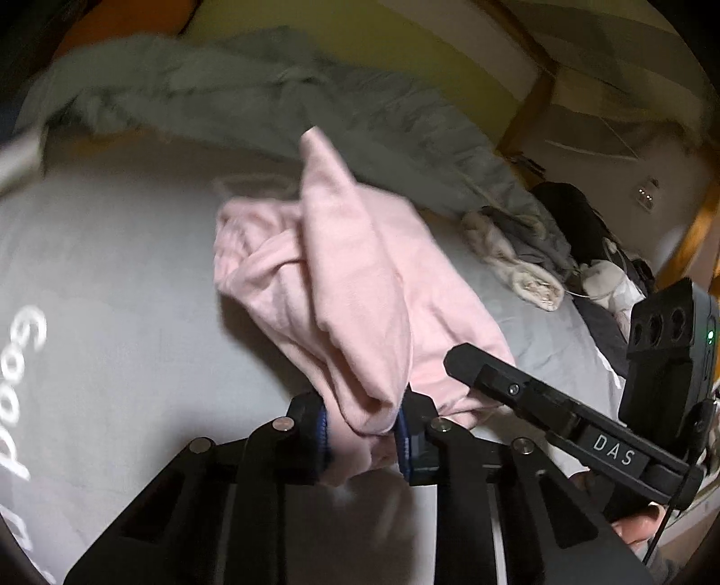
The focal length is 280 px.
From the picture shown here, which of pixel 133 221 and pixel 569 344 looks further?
pixel 569 344

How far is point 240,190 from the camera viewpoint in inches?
11.46

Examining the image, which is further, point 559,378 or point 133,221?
point 559,378

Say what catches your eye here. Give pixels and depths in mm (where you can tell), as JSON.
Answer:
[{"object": "grey bedsheet", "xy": [112, 253]}, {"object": "rumpled grey-green blanket", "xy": [251, 103], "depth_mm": 384}]

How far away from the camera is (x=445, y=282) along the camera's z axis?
0.505ft

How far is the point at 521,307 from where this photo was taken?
37.4 cm

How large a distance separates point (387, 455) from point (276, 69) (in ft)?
2.123

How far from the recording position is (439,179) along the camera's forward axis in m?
0.507

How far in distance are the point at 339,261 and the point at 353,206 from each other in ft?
0.077

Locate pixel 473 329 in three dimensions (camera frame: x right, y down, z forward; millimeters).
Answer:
(63, 16, 142)

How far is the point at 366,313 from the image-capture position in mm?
86

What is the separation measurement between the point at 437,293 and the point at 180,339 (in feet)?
0.473

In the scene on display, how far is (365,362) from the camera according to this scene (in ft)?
0.266

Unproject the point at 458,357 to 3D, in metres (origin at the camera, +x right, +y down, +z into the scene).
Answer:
(0.051, 0.029, 0.133)

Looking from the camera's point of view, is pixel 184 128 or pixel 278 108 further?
pixel 278 108

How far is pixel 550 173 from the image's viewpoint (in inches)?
36.86

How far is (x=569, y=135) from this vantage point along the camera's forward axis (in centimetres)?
77.2

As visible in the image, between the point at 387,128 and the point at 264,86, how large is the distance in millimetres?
312
